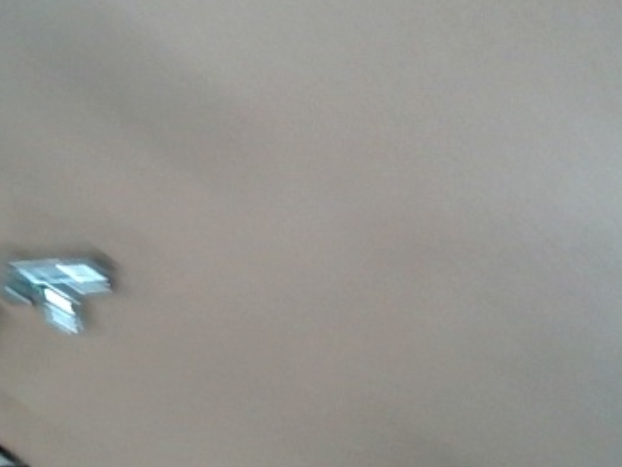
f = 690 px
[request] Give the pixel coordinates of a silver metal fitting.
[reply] (61, 291)
